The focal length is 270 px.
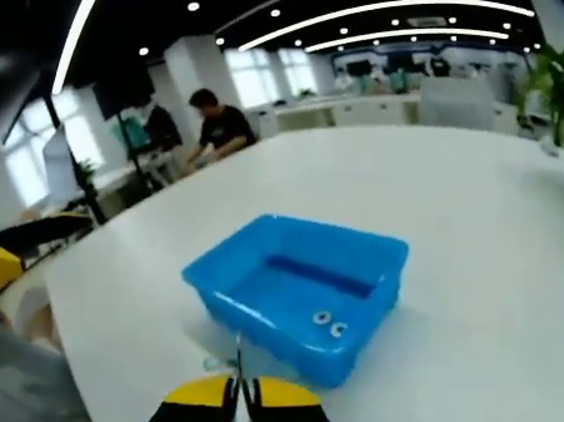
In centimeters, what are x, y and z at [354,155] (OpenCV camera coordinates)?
(18.6, -14.4, 65.1)

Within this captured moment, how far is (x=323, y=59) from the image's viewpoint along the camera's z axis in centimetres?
554.3

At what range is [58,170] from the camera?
26.13 inches

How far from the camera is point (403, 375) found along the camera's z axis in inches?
5.72

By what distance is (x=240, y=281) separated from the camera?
0.897ft

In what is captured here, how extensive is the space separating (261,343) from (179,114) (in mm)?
4549

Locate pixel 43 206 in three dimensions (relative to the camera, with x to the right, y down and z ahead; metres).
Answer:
(-3.256, -0.205, 2.581)

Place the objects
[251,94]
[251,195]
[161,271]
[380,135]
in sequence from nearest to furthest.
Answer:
1. [161,271]
2. [251,195]
3. [380,135]
4. [251,94]

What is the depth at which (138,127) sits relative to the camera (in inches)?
63.05

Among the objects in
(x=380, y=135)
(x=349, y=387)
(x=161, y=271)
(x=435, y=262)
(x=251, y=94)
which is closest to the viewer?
(x=349, y=387)

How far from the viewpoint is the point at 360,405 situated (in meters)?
0.133

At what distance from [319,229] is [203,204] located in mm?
389

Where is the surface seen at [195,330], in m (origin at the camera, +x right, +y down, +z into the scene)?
(-0.081, 0.114, 0.225)

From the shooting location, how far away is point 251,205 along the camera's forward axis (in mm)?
488

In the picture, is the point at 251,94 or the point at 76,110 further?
the point at 251,94

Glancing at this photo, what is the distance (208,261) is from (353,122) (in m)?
2.589

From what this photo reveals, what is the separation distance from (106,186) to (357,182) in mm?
1893

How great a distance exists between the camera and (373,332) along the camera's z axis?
0.179m

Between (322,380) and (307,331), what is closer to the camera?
(322,380)

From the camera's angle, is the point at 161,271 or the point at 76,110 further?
the point at 76,110

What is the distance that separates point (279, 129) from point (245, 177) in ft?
8.771

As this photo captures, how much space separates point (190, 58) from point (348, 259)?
390.5 centimetres

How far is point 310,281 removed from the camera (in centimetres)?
25.4
